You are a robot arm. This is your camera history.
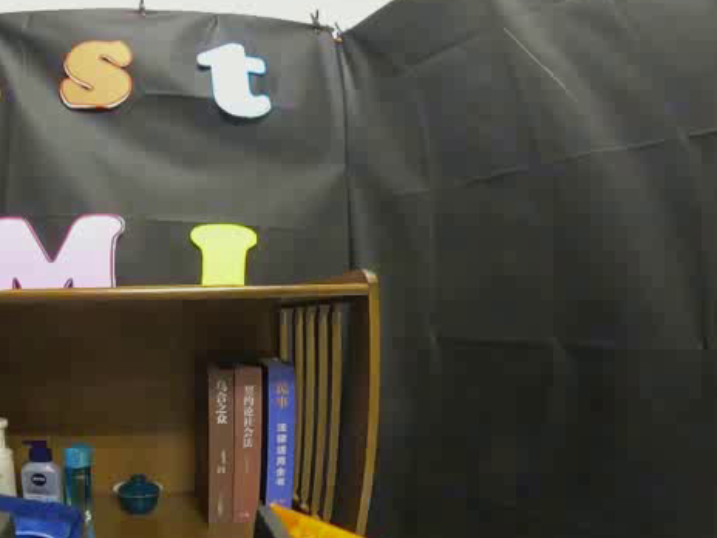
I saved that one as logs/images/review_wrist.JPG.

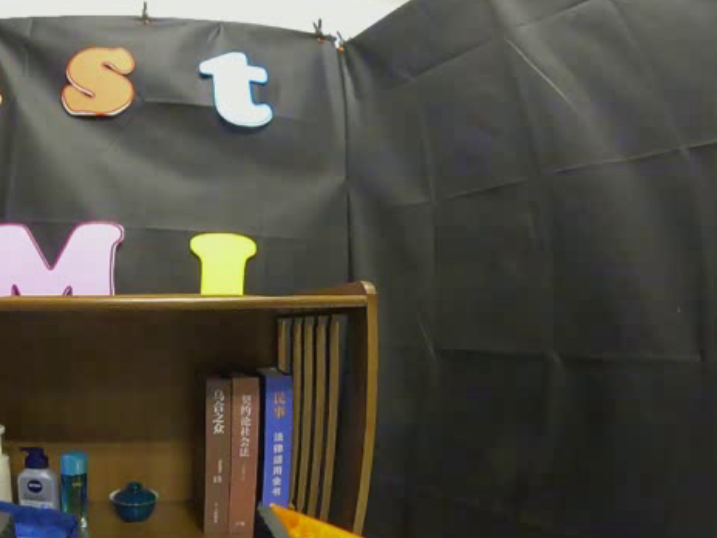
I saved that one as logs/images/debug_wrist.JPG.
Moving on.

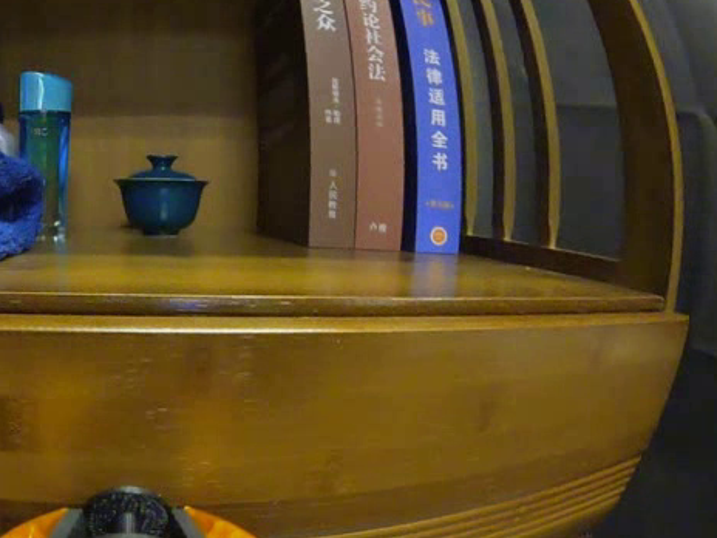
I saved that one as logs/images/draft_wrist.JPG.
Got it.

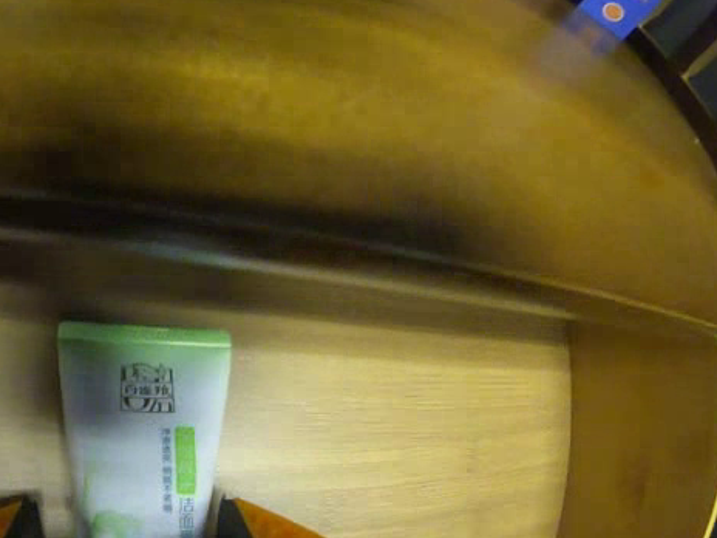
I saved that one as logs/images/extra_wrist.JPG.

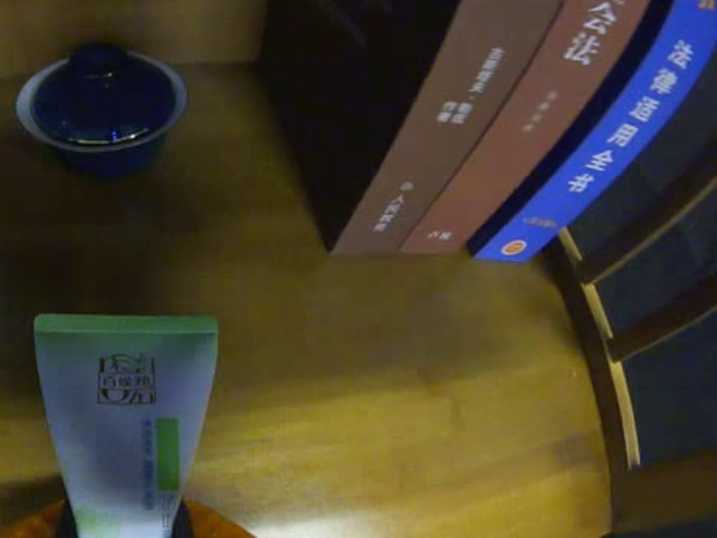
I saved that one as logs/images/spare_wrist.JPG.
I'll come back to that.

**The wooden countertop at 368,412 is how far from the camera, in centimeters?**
20.9 centimeters

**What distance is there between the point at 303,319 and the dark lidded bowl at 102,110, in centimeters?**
13.3 centimeters

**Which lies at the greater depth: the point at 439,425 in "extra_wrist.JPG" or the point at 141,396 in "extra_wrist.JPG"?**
the point at 439,425 in "extra_wrist.JPG"

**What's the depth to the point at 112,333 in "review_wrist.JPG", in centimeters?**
74.1 centimeters

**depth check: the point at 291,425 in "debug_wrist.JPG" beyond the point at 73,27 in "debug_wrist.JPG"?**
no

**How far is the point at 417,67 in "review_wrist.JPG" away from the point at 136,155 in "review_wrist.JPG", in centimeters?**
83.7 centimeters

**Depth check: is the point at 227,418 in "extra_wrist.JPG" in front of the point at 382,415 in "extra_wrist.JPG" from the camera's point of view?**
yes

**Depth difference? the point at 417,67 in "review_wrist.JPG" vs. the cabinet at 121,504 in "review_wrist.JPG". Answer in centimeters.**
69.2 centimeters

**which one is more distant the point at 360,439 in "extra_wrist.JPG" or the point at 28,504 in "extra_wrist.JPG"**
the point at 360,439 in "extra_wrist.JPG"

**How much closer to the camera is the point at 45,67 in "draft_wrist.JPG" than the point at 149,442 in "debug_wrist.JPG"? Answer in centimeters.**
34.6 centimeters

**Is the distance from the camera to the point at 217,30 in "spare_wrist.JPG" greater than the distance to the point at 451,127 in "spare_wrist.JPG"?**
yes

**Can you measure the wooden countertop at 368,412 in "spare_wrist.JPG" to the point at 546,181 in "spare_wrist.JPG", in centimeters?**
13.7 centimeters

